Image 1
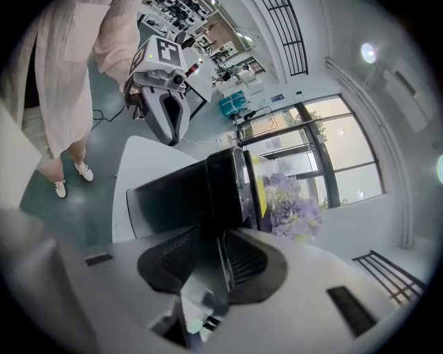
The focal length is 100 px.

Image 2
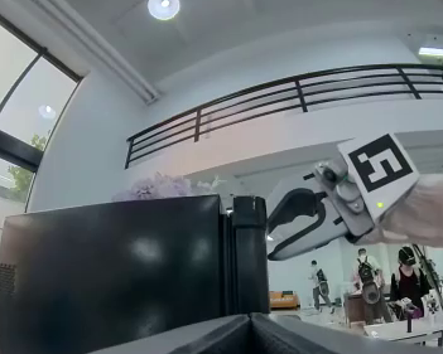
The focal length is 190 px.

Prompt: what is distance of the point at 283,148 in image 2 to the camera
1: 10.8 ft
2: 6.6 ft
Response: 2: 6.6 ft

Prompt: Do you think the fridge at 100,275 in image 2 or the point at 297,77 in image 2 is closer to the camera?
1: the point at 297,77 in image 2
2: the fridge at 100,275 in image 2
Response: 2: the fridge at 100,275 in image 2

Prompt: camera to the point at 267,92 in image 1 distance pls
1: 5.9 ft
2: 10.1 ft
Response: 2: 10.1 ft

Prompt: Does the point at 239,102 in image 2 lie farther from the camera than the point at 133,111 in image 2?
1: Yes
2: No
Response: 2: No

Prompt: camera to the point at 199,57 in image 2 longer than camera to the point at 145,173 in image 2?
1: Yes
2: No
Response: 1: Yes

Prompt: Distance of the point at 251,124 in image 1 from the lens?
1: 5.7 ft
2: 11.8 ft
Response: 2: 11.8 ft

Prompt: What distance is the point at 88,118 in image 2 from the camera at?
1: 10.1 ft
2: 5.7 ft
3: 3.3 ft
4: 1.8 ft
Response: 1: 10.1 ft

